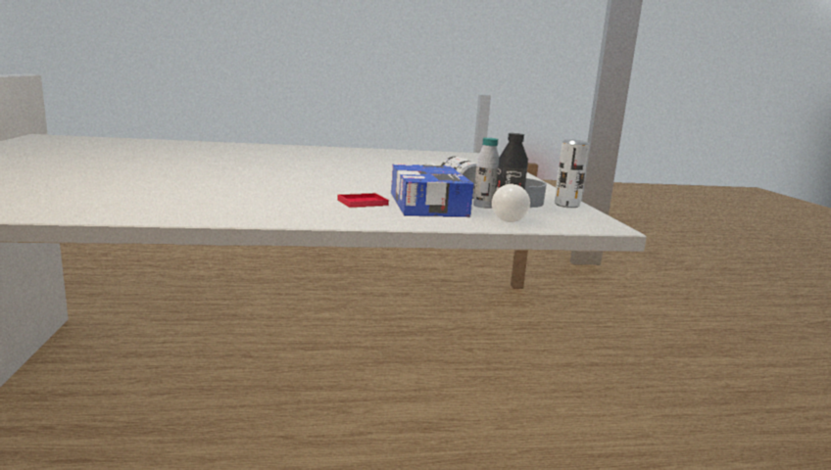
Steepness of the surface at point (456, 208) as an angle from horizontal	90°
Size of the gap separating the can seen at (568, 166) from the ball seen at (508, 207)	6.4 inches
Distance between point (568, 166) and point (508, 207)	9.2 inches
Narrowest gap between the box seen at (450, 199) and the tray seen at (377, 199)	0.7 inches
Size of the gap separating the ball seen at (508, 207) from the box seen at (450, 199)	1.4 inches
